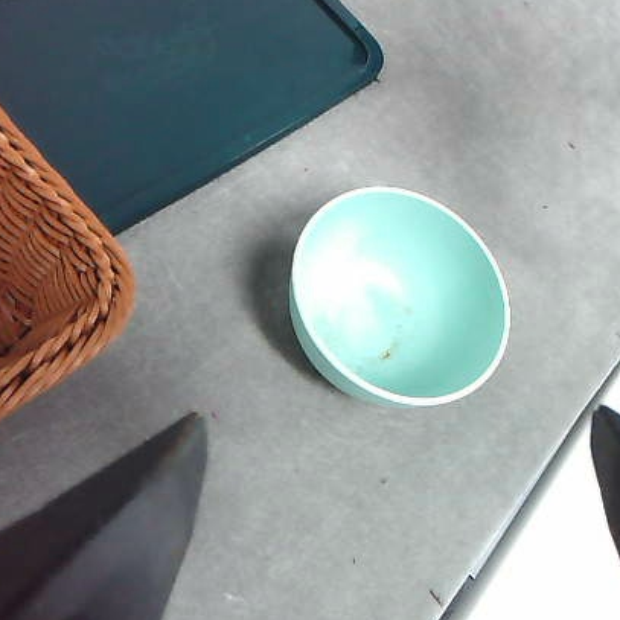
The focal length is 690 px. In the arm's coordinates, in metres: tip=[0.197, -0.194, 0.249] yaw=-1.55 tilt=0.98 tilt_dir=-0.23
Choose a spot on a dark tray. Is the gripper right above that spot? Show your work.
Dark tray: at (148, 66)
Spot straight below the gripper: (218, 601)
Offset right in the image: about -0.083 m
Offset up in the image: about 0.279 m
Image right, in the arm's axes = (cos(yaw), sin(yaw)) = (cos(-1.55), sin(-1.55)) = (0.021, -1.000)
Image up, in the arm's axes = (-sin(yaw), cos(yaw)) = (1.000, 0.021)
Move = offset right * image right + offset up * image up = -0.083 * (0.021, -1.000) + 0.279 * (1.000, 0.021) = (0.277, 0.089) m
Target = tip + move = (0.197, -0.194) + (0.277, 0.089) = (0.474, -0.105) m
Length of the move = sqrt(0.277^2 + 0.089^2) = 0.291 m
Lined up (within 0.02 m)? 0.291 >= 0.02, so no
